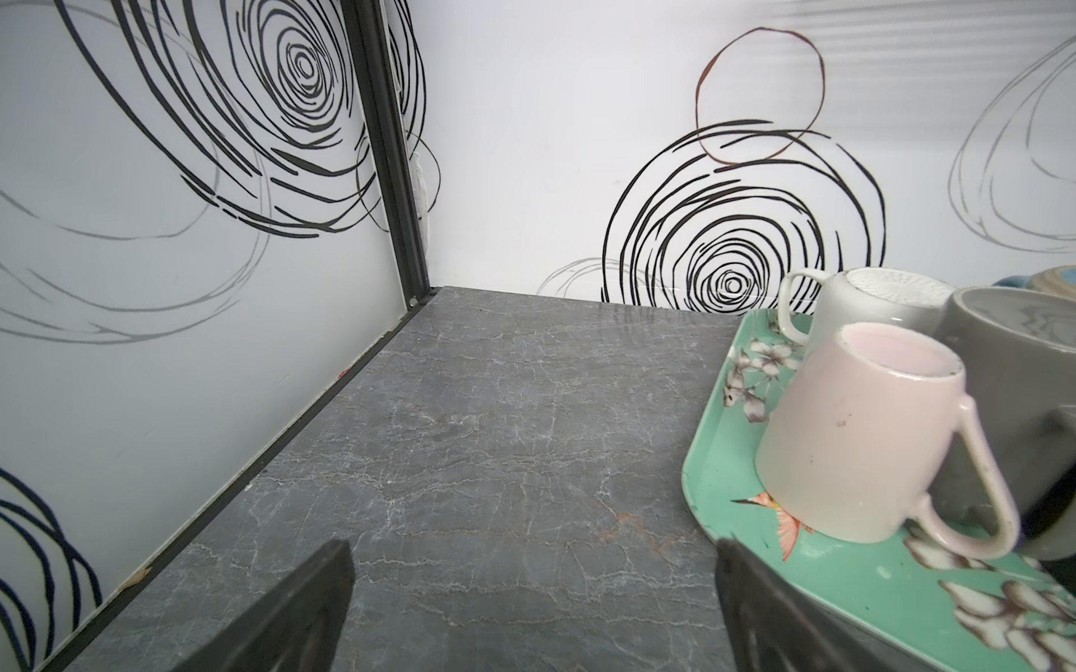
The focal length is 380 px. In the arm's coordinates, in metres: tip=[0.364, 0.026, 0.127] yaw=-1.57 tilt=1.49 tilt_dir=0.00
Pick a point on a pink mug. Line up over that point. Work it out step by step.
Pink mug: at (861, 431)
Going straight down, the gripper lands: below the image
Error right in the image ≈ 0.168 m
Error up in the image ≈ 0.088 m
Image right, in the arm's axes = (cos(yaw), sin(yaw)) = (cos(-1.57), sin(-1.57)) = (0.001, -1.000)
Image up, in the arm's axes = (-sin(yaw), cos(yaw)) = (1.000, 0.001)
Move = error right × image right + error up × image up = 0.168 × (0.001, -1.000) + 0.088 × (1.000, 0.001) = (0.088, -0.168) m
New position = tip + move = (0.364, 0.026) + (0.088, -0.168) = (0.452, -0.142) m
Length of the move = √(0.088² + (-0.168)²) = 0.190 m
Lined up already (within 0.02 m)? 0.190 ≥ 0.02, so no
